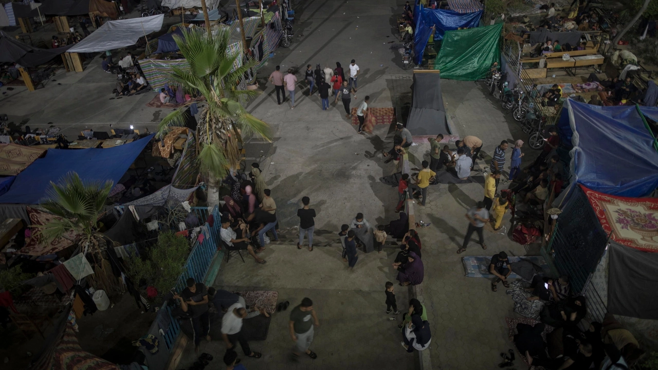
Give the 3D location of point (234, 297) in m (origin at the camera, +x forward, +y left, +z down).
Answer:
(7.96, 1.72, 2.04)

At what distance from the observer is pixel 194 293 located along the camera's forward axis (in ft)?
25.3

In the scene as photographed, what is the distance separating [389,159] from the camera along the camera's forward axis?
13234 mm

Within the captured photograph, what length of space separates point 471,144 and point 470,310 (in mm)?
5130

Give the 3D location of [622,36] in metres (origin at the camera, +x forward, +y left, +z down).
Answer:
(18.12, -12.17, -6.15)

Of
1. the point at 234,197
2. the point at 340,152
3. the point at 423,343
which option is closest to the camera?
the point at 423,343

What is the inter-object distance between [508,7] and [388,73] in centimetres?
827

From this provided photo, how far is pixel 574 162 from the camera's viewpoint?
32.0 feet

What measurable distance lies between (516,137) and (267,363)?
34.8 ft

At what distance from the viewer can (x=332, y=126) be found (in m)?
15.4

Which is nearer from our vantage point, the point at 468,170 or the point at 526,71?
the point at 468,170

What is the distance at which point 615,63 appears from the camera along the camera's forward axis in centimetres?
1609

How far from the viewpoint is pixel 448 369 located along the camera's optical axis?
300 inches

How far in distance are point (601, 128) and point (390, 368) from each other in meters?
7.63

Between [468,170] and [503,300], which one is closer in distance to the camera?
[503,300]

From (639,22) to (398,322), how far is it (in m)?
18.0

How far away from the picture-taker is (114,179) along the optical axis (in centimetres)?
1144

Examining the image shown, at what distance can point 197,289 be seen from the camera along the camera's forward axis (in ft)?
25.3

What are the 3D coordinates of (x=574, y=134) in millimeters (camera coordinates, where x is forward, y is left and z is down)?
(10281, -5770, -1178)

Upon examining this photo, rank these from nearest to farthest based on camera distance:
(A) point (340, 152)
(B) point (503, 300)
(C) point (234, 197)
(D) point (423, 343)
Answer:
(D) point (423, 343) → (B) point (503, 300) → (C) point (234, 197) → (A) point (340, 152)

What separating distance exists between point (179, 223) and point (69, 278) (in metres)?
2.42

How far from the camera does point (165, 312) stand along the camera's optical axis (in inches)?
308
